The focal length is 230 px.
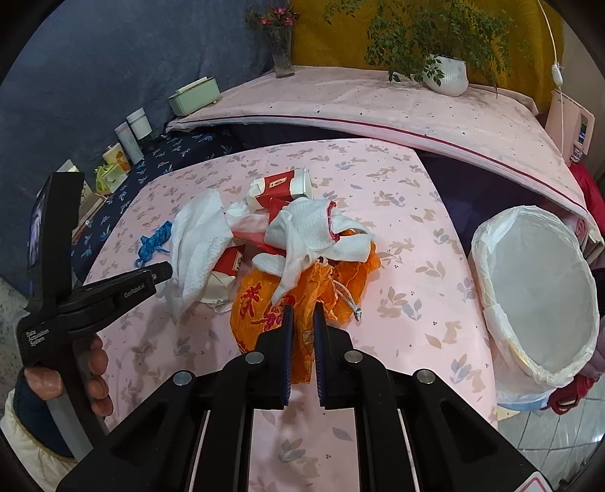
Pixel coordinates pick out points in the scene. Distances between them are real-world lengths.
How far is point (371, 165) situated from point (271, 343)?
0.353 meters

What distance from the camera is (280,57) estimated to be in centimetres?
82.3

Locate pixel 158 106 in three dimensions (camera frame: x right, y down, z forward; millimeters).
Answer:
(-620, -633, 707)

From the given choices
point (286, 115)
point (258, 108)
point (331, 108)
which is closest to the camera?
point (331, 108)

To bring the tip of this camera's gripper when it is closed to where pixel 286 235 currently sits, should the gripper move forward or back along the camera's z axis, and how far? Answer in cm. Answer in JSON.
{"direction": "forward", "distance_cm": 4.1}

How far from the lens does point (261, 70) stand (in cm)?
97.8

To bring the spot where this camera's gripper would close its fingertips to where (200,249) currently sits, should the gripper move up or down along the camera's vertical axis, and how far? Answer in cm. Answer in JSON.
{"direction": "up", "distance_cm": 4.1}

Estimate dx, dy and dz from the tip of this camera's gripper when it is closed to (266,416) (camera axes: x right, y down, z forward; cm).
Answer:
(-3.4, 10.6, 4.1)

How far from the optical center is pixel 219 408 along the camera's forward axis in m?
0.053

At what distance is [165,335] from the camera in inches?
9.30

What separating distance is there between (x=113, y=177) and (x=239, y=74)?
794 millimetres

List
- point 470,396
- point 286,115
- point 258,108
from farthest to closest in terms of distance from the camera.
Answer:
point 258,108
point 286,115
point 470,396

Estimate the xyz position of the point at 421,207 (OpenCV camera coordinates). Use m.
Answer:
(0.157, -0.063, 0.282)

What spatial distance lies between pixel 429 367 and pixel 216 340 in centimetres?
21.1

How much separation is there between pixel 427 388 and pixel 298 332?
77 mm

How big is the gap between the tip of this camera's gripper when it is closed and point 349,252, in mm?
75

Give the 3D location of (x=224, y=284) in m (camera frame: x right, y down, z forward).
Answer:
(-0.082, 0.031, 0.231)

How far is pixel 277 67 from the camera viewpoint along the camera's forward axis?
0.861m

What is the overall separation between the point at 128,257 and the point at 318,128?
1.555ft

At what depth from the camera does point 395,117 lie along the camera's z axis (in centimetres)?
38.6

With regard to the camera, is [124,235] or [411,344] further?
[124,235]

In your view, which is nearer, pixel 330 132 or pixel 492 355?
pixel 492 355

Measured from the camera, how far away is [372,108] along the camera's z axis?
1.385ft

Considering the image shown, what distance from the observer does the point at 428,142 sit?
35.6 centimetres

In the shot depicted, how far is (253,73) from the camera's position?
0.956m

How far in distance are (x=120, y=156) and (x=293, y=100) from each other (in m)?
0.680

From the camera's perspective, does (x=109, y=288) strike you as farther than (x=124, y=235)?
No
